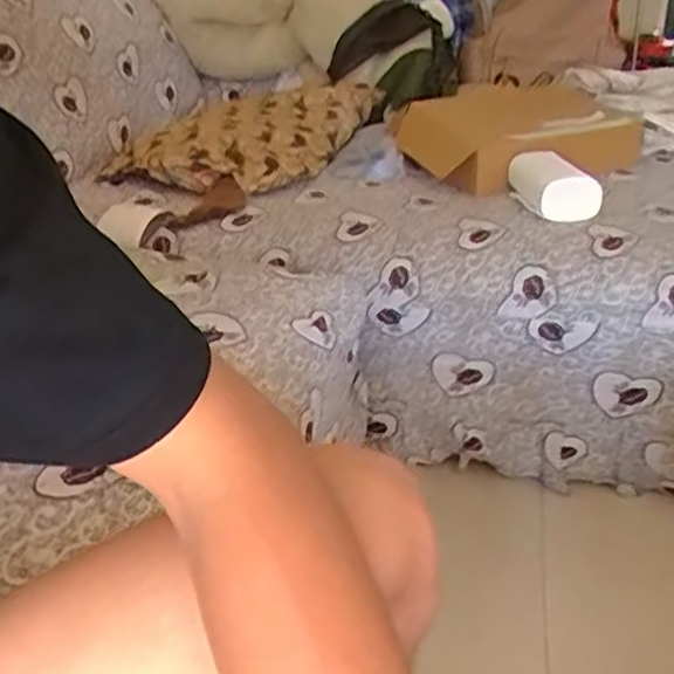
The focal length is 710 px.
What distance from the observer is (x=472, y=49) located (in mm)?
1907

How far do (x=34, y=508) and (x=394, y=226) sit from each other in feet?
2.407

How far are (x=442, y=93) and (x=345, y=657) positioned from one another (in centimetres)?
159.5

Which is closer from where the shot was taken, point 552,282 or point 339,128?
point 552,282

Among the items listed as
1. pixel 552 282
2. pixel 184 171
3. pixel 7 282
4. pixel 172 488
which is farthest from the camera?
pixel 184 171

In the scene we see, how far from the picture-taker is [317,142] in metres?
1.442

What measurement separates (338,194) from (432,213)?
0.669 feet

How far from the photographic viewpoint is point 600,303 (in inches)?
37.92

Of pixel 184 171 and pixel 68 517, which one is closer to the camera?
pixel 68 517

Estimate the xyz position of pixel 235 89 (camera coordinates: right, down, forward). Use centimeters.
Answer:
(-25.3, -61.9, 178.5)

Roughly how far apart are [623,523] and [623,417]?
19.5cm

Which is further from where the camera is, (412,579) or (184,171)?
(184,171)

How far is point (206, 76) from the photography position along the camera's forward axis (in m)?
1.821

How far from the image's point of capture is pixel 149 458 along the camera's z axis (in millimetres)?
263

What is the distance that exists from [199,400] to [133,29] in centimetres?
155.7

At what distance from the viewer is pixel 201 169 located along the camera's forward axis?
1243 mm

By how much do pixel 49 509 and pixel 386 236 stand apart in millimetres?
697

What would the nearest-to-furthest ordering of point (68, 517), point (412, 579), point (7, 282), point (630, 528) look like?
point (7, 282), point (412, 579), point (68, 517), point (630, 528)

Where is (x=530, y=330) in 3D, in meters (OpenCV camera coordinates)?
(0.272, -0.009, 1.003)

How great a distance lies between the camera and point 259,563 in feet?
0.830

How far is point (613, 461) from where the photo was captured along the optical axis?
3.560 feet

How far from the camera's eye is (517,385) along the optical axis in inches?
41.57

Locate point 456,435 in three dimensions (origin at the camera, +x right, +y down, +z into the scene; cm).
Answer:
(18.7, 15.4, 111.3)
